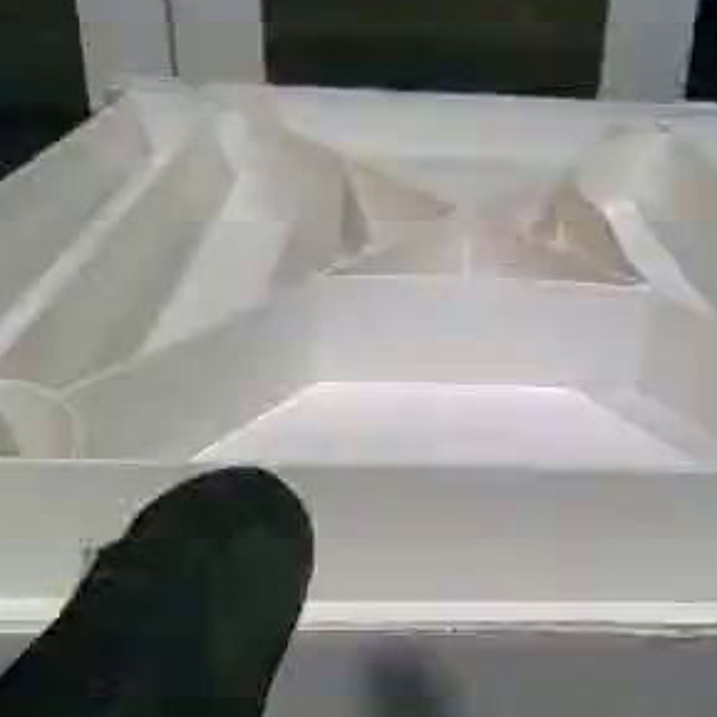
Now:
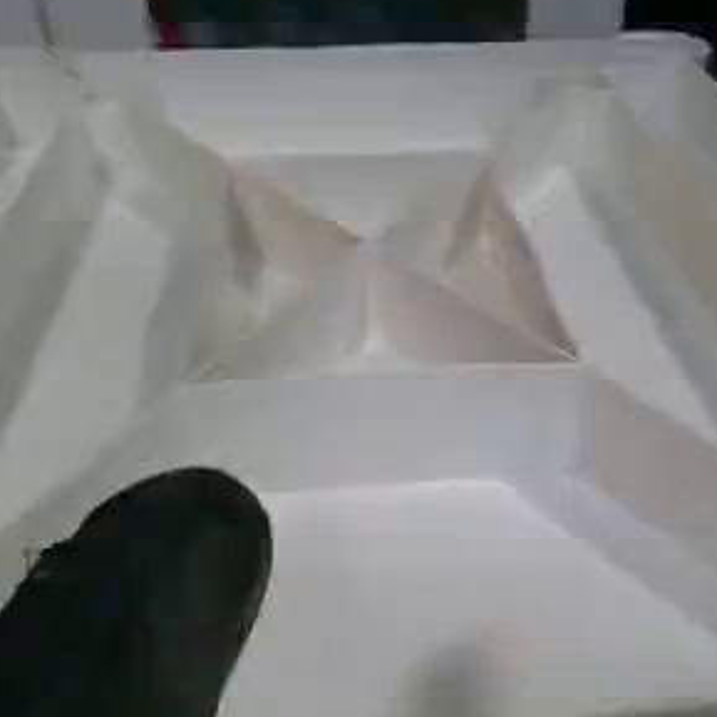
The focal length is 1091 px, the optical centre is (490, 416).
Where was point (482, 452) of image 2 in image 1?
[557, 359]
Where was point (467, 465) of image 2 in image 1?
[544, 370]
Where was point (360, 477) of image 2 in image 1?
[452, 373]
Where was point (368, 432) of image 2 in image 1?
[463, 330]
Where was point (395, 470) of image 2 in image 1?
[482, 368]
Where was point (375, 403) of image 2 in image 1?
[472, 303]
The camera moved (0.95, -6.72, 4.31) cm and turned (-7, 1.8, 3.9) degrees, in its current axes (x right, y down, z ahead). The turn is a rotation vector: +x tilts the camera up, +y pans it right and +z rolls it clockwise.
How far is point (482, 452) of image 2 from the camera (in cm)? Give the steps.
Same point in image 1: (557, 359)
Lens distortion: small
With the camera's turn undone = (557, 359) rotated by (7, -1.8, -3.9) degrees = (515, 221)
Shift in y = 221 − 452 = -231 px
Pixels from centre = 221 − 416 = -195 px
Depth = (focal length × move down − pixels from centre × move ahead) ÷ shift = (1091 × (-6.72) − (-195) × 4.31) ÷ (-231) = (-7331.52 − (-840.45)) ÷ (-231) = -6491.07 ÷ (-231) = 28.1 cm
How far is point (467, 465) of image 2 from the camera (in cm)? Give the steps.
Same point in image 1: (544, 370)
Lens distortion: small
With the camera's turn undone = (544, 370) rotated by (7, -1.8, -3.9) degrees = (502, 233)
Shift in y = 233 − 465 = -232 px
Pixels from centre = 233 − 416 = -183 px
Depth = (focal length × move down − pixels from centre × move ahead) ÷ shift = (1091 × (-6.72) − (-183) × 4.31) ÷ (-232) = (-7331.52 − (-788.73)) ÷ (-232) = -6542.79 ÷ (-232) = 28.2 cm
